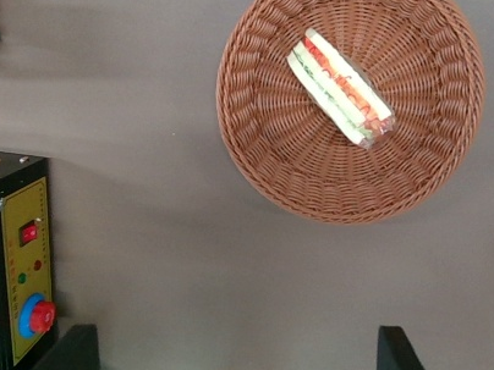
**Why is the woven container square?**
It isn't square; the woven container is round.

**Between the sandwich seen at x=340, y=90 and the basket seen at x=275, y=138, how far is it (cm)? Digits only.**
13.2

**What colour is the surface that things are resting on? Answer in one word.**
Grey

**Is the basket seen at x=275, y=138 nearer the camera than the sandwich seen at x=340, y=90, or is it the reverse?**
sandwich

**How much is the width of the sandwich seen at x=340, y=90 (cm)? Digits only.**
5.1

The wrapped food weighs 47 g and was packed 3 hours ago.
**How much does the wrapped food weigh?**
47 g

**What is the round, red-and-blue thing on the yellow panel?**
A push button or knob

